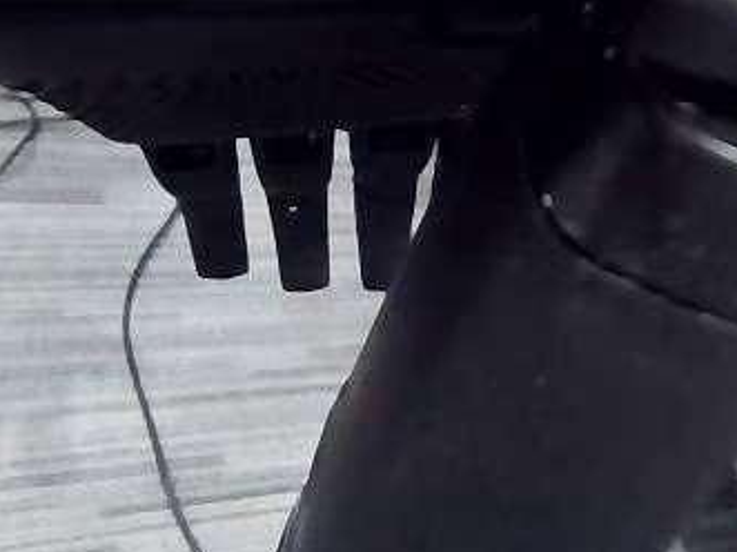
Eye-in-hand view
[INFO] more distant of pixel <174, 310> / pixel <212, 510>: Pixel <174, 310>.
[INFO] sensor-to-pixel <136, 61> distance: 6 cm.
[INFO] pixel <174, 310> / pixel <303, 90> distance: 75 cm.
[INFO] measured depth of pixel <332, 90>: 7 cm.
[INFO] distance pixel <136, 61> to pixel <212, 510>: 65 cm.
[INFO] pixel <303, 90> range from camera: 7 cm.
